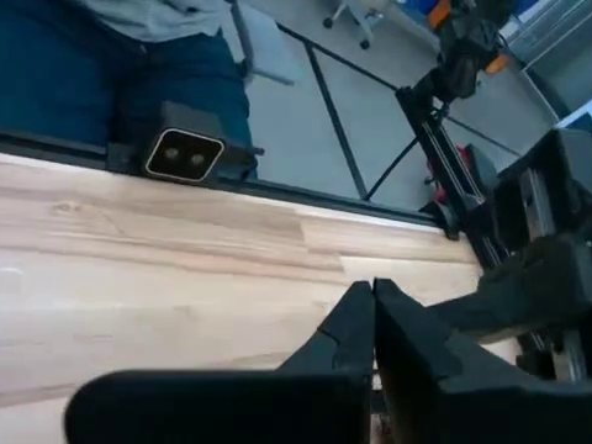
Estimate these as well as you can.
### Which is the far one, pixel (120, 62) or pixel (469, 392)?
pixel (120, 62)

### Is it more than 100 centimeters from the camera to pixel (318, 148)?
yes

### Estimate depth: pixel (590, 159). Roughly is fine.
~15 centimeters

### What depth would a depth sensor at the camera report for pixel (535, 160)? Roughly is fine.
~17 centimeters

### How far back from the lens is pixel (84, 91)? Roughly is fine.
~49 centimeters

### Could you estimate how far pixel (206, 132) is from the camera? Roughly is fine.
~28 centimeters

